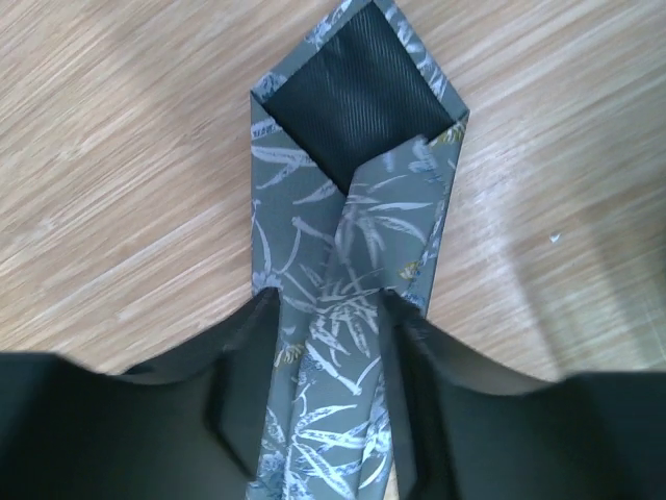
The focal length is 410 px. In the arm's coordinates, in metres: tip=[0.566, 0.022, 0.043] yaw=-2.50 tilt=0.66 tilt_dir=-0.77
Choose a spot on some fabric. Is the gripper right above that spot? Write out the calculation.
Fabric: at (359, 119)
Going straight down, the gripper lands at: (327, 297)
Error right in the picture ≈ 0.010 m
Error up in the picture ≈ 0.064 m
Picture right, in the arm's axes = (cos(yaw), sin(yaw)) = (cos(-2.50), sin(-2.50)) = (-0.801, -0.598)
Picture up, in the arm's axes = (-sin(yaw), cos(yaw)) = (0.598, -0.801)
Move = error right × picture right + error up × picture up = 0.010 × (-0.801, -0.598) + 0.064 × (0.598, -0.801) = (0.030, -0.057) m
New position = tip + move = (0.566, 0.022) + (0.030, -0.057) = (0.596, -0.035) m
Length of the move = √(0.030² + (-0.057)²) = 0.064 m
Lined up (within 0.02 m)? 0.064 ≥ 0.02, so no
